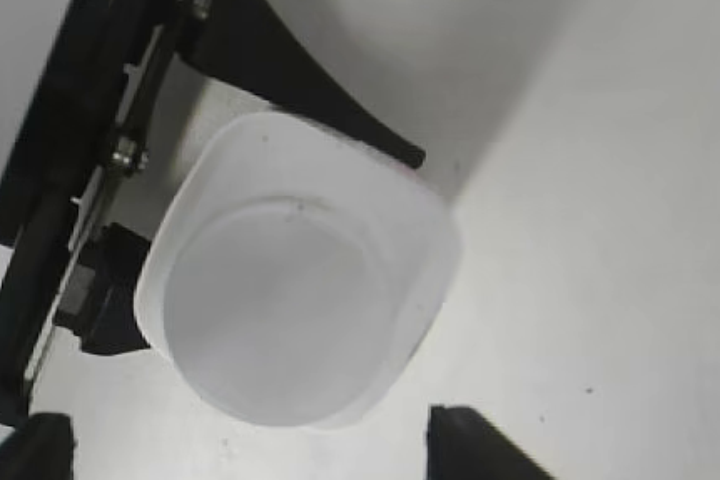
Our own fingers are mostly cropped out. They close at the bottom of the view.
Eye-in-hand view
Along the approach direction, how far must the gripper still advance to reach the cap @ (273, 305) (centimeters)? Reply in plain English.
The remaining forward travel before the fingers are even with the cap @ (273, 305) is 1.8 centimeters.
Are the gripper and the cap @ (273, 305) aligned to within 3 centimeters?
yes
